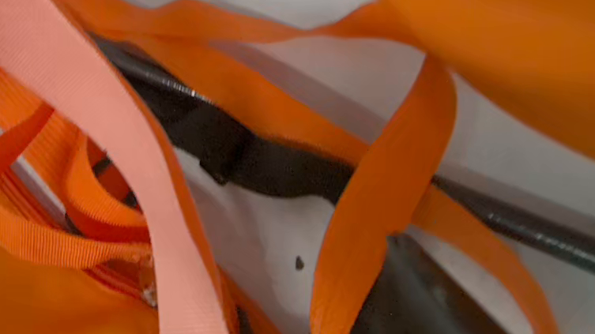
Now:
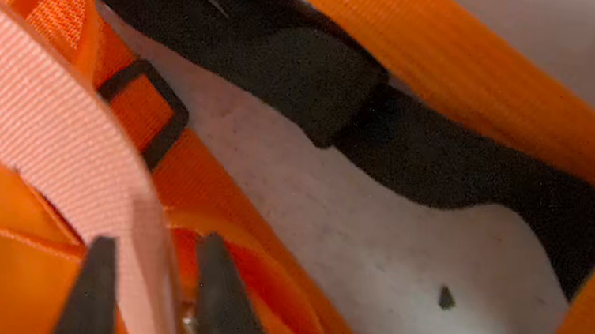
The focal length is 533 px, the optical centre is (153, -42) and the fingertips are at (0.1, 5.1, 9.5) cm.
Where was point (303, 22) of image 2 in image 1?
[199, 106]
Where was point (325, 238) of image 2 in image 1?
[231, 242]
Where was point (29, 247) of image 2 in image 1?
[51, 265]
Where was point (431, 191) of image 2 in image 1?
[273, 188]
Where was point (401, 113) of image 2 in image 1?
[255, 148]
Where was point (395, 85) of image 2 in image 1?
[250, 134]
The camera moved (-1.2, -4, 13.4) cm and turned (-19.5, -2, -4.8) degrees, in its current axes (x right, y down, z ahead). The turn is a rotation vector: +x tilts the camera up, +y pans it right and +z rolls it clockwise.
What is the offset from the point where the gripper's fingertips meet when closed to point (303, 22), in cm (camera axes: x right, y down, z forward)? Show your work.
In image 1: (199, 106)
Lens distortion: small, but non-square pixels can throw off triangulation
Depth by eye: about 16.4 cm
Right of the camera: about 4.6 cm
Down from the camera: about 1.8 cm
From the fingertips = (right, down, depth) - fingertips = (4.6, 1.8, 16.4) - (0.1, 5.1, 9.5) = (4.5, -3.3, 6.9) cm
Between the fingers? no
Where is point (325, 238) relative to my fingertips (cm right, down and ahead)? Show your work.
In image 1: (231, 242)
Lens distortion: small
With the camera's turn undone = (231, 242) rotated by (19.5, 2, 4.8) degrees = (226, 45)
Parallax in y = 45 - 238 = -193 px
Pixels from centre = 45 - (-42) = 87 px
Depth = (focal length * move down - pixels from centre * move ahead) / parallax = (533 * (-4) - 87 * 13.4) / (-193) = (-2132 - 1165.8) / (-193) = -3297.8 / (-193) = 17.1 cm
Right of the camera: about 5.6 cm
Down from the camera: about 8.4 cm
From the fingertips = (right, down, depth) - fingertips = (5.6, 8.4, 17.1) - (0.1, 5.1, 9.5) = (5.5, 3.3, 7.6) cm
Between the fingers? no
